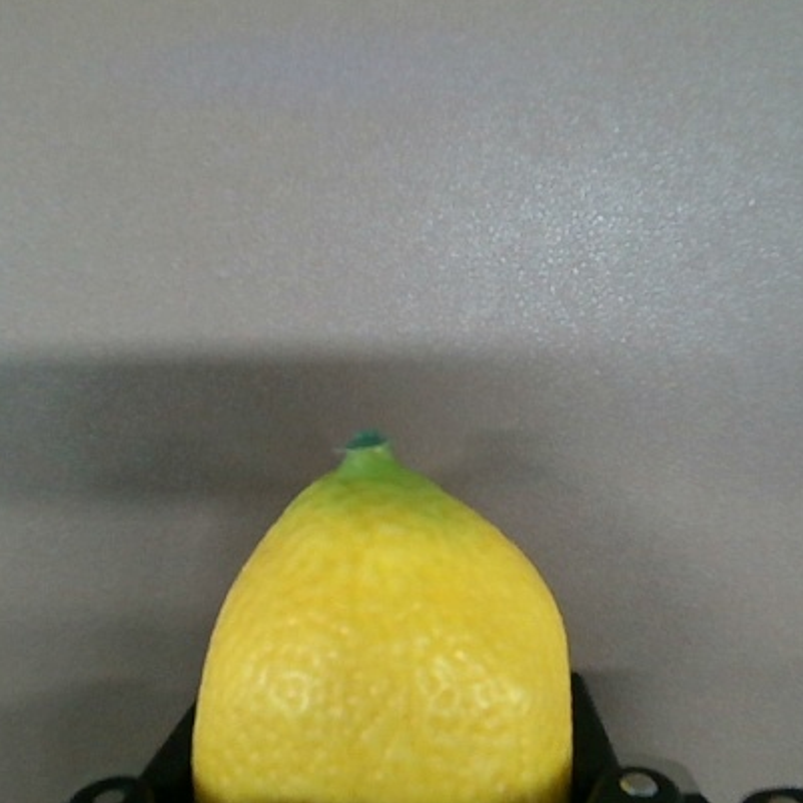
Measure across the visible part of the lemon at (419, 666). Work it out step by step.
Actual size ≈ 5.6 cm
Edge pixels: (205, 666), (567, 666)
Size in the image = 567 − 205 = 362 px
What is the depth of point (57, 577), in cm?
15.4
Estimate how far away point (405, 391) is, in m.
0.15
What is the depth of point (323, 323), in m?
0.15
